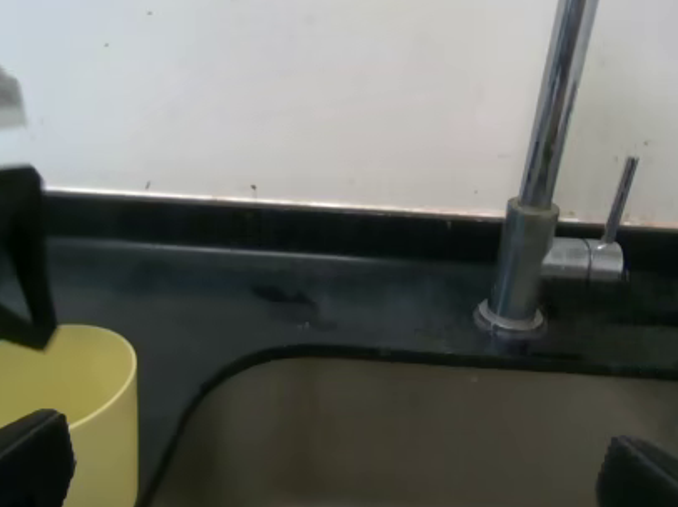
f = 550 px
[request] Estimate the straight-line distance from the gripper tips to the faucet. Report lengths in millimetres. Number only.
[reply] 334
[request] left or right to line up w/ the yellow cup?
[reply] left
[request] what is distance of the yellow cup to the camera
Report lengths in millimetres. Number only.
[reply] 254
